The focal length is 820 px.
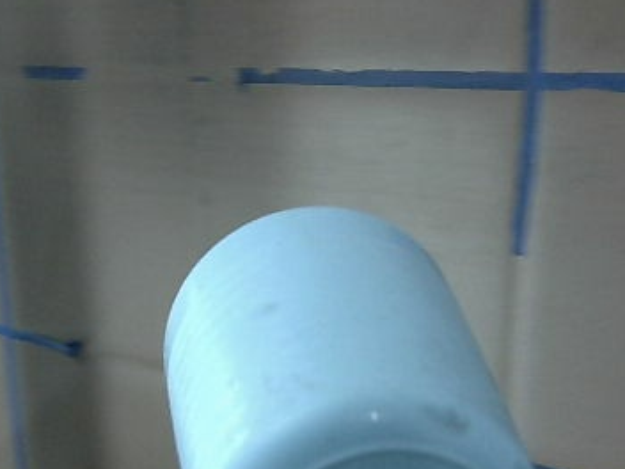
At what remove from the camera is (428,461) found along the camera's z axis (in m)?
0.12

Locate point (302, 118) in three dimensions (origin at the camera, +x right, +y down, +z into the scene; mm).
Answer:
(-7, -82, 588)

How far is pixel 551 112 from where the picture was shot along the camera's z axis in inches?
19.06

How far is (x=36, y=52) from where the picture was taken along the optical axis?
70.3cm

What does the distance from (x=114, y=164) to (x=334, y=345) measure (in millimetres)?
579

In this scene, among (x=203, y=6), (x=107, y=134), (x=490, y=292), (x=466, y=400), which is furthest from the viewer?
(x=107, y=134)

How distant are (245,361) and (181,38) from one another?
52.6 cm

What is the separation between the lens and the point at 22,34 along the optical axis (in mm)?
706

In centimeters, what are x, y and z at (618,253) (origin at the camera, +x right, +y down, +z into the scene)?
(17.7, 1.1, 47.6)

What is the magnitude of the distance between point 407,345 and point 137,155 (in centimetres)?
56.3

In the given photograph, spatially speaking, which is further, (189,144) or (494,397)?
(189,144)

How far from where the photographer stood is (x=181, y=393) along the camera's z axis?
15.1cm

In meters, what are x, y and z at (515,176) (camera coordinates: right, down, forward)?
(0.123, -0.035, 0.501)

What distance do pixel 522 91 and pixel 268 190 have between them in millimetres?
205

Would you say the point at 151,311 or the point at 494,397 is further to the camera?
the point at 151,311

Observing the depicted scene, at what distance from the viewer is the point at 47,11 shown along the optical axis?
68.7cm

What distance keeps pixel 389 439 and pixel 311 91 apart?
47.8 cm

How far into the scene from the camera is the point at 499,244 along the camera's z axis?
1.686 ft

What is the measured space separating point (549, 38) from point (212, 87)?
0.26m

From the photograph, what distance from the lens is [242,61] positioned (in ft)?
1.99

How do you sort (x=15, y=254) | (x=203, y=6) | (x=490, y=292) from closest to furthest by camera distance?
(x=490, y=292)
(x=203, y=6)
(x=15, y=254)

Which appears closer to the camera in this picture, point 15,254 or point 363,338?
point 363,338

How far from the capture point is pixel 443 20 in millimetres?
513
